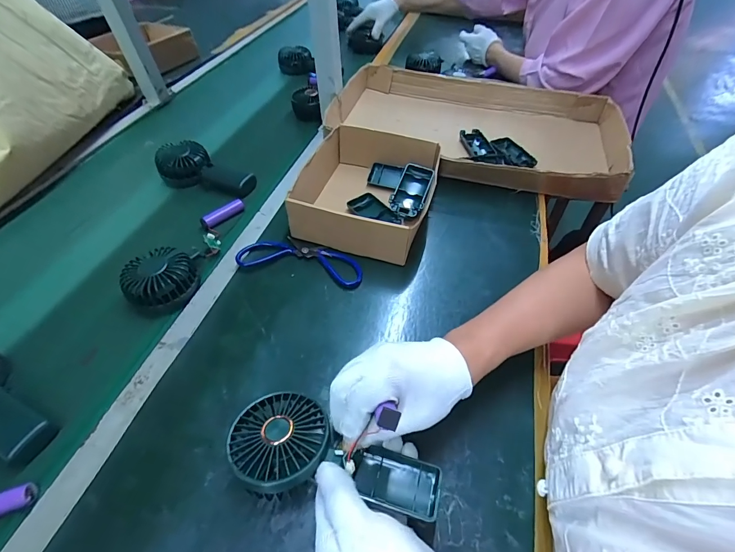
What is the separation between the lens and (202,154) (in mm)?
636

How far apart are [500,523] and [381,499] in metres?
0.113

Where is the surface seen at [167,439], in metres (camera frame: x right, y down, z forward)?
(-0.192, 0.157, 0.350)

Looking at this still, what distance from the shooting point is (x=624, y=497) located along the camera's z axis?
204mm

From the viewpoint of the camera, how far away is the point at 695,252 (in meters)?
0.230

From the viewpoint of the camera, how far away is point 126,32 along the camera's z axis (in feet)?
2.368

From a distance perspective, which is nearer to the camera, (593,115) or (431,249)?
(431,249)

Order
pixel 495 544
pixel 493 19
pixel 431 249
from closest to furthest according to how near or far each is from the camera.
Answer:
pixel 495 544
pixel 431 249
pixel 493 19

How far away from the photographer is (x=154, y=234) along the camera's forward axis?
546mm

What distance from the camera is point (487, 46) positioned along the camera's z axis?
90.6cm

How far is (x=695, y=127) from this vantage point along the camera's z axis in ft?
6.961

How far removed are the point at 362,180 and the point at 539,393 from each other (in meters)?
0.413

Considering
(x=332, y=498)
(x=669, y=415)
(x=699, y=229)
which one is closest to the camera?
(x=669, y=415)

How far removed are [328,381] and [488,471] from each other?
0.590 feet

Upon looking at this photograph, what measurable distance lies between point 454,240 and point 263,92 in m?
0.726

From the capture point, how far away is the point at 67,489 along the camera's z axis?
1.079ft

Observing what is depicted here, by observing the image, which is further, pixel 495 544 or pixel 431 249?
pixel 431 249

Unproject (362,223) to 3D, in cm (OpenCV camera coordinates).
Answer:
(-0.6, -6.6, 45.9)

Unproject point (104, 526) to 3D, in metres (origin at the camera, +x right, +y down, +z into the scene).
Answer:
(-0.223, 0.213, 0.310)

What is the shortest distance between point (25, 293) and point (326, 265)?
417 mm

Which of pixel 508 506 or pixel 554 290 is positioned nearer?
pixel 508 506

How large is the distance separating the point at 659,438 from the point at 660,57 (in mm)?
884

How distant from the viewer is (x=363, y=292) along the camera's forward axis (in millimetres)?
476
